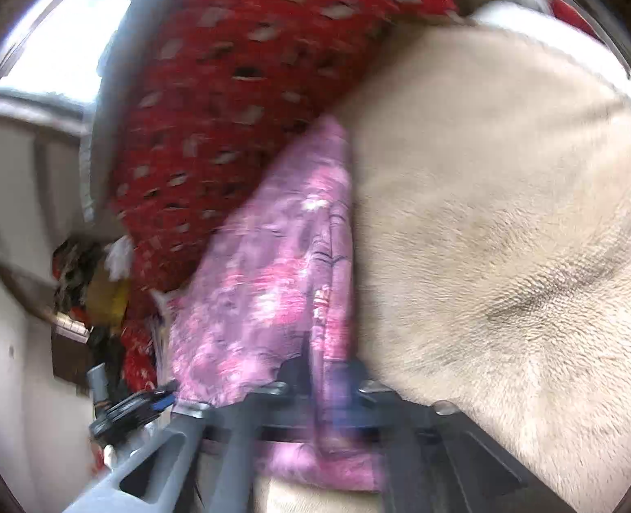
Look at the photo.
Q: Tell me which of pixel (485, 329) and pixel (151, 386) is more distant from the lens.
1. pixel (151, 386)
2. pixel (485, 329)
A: 1. pixel (151, 386)
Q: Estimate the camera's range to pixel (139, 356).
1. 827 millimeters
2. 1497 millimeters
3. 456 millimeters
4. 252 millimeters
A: 1. 827 millimeters
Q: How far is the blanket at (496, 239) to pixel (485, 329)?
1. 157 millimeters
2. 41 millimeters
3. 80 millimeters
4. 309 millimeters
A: 2. 41 millimeters
